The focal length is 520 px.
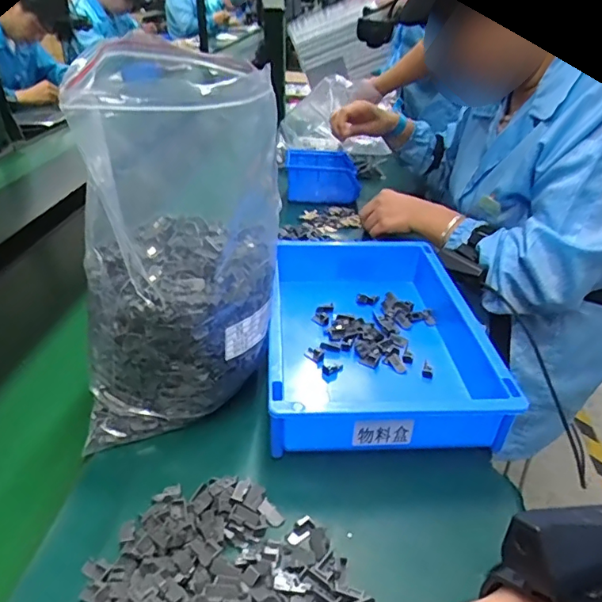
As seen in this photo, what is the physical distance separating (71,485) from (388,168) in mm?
860

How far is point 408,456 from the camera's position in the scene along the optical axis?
1.463ft

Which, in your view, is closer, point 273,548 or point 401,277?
point 273,548

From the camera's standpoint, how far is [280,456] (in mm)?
442

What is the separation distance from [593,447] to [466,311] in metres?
1.219

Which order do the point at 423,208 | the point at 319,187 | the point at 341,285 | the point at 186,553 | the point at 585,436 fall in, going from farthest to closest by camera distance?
the point at 585,436, the point at 319,187, the point at 423,208, the point at 341,285, the point at 186,553

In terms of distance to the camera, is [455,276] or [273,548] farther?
[455,276]

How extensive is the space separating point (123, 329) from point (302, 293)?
293mm

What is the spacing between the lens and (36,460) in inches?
17.25

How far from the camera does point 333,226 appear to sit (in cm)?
88.4

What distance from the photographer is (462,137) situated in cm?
87.9

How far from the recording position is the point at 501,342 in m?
0.768

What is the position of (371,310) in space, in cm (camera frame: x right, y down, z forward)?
(8.6, 1.1, 62.5)

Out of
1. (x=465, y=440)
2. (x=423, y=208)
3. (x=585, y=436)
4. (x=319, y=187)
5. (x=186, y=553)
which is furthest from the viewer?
(x=585, y=436)

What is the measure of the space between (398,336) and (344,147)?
640 millimetres

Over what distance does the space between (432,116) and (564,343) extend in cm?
65.7

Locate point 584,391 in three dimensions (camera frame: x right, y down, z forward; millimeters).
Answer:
(460, 147, 837)

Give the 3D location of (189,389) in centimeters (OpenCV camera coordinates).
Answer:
(-9.4, 7.4, 43.5)

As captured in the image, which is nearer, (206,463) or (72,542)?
(72,542)

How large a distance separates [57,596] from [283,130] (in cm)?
97.8

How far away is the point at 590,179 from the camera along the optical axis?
2.022 ft

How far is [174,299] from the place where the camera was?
38.5cm

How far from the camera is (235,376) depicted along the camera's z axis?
454 mm
